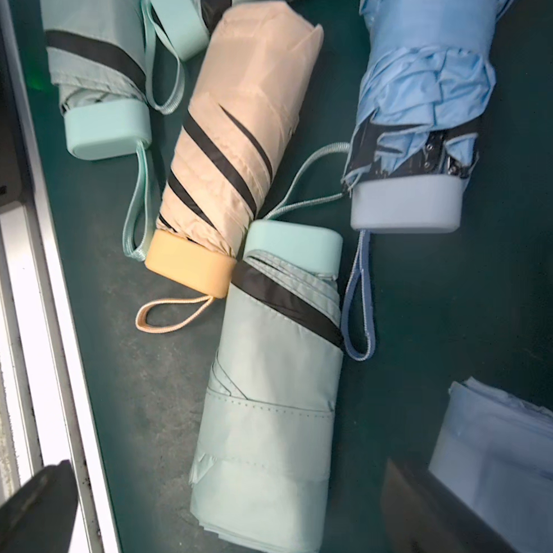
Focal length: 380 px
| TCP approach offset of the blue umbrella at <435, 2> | 16.8cm |
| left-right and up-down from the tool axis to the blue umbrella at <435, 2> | 10.1cm to the right, 11.9cm up |
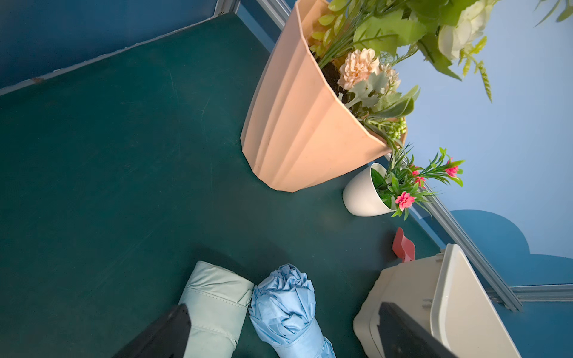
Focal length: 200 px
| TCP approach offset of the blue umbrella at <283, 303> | 7.9cm |
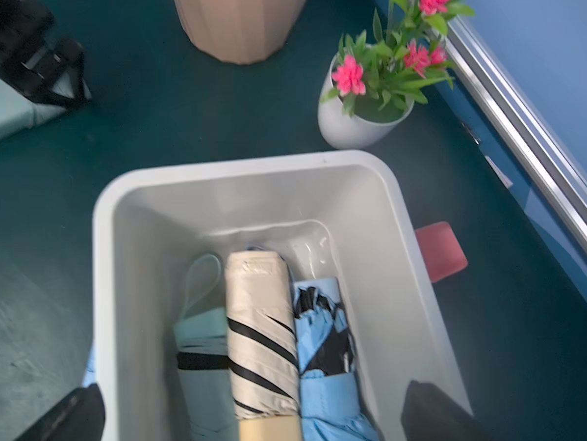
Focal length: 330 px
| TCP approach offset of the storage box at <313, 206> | 21.5cm |
